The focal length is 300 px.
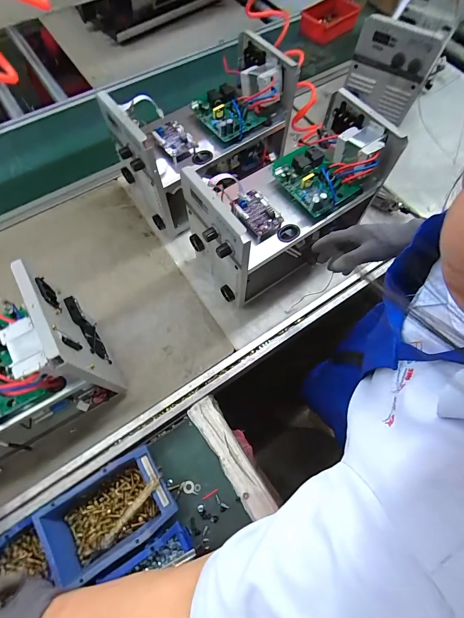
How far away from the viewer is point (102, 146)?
0.88 meters

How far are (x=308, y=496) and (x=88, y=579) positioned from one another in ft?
1.32

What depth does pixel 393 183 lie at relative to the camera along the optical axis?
815mm

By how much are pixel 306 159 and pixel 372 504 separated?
577mm

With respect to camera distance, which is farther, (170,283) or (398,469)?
(170,283)

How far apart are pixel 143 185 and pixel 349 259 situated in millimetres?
474

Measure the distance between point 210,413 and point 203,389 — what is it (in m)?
0.06

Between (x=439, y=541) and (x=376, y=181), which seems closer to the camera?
(x=439, y=541)

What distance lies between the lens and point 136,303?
2.272ft

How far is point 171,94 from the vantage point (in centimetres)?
101.1

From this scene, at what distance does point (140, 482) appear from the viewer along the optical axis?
53.1 cm

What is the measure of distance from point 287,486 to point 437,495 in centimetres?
90.3

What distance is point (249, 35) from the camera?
65.8cm

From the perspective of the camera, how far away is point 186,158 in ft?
2.10

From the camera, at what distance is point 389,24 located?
26.64 inches

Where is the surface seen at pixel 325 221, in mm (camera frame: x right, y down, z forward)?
(183, -171, 589)

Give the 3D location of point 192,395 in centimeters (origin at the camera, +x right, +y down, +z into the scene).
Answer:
(-8.1, 18.0, 63.0)

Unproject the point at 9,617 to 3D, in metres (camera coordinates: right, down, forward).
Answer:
(-0.252, 0.349, 0.343)

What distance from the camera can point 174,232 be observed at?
764 mm

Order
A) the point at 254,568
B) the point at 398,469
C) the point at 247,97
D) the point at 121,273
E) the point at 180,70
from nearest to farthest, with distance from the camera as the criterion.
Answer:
1. the point at 398,469
2. the point at 254,568
3. the point at 247,97
4. the point at 121,273
5. the point at 180,70

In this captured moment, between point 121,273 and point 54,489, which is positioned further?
point 121,273

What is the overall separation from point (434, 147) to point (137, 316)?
0.96 metres

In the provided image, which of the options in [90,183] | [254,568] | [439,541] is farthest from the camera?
[90,183]
